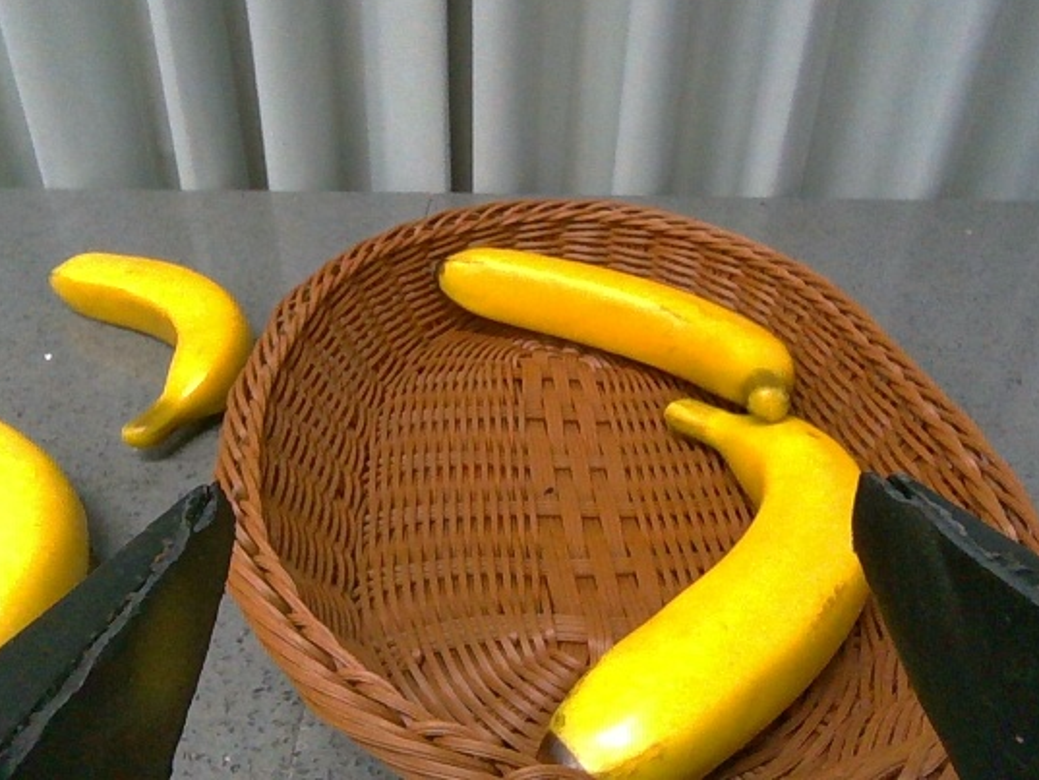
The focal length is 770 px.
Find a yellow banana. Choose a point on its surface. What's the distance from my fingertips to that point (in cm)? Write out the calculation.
Where the fingertips would meet: pixel (518, 498), depth ≈ 10.0 cm
Yellow banana: pixel (643, 320), depth ≈ 36.7 cm
Forward = object depth - fingertip depth = 36.7 - 10.0 = 26.7 cm
Right of the fingertips ≈ 8.0 cm
Down from the fingertips ≈ -2.5 cm
Straight-line distance = √(forward² + right² + down²) = √(26.7² + 8.0² + (-2.5)²) = 28.0 cm
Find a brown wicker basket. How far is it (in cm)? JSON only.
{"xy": [467, 494], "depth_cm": 31.2}
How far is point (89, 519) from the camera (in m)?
0.312
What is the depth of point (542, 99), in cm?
62.3
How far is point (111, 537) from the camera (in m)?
0.303
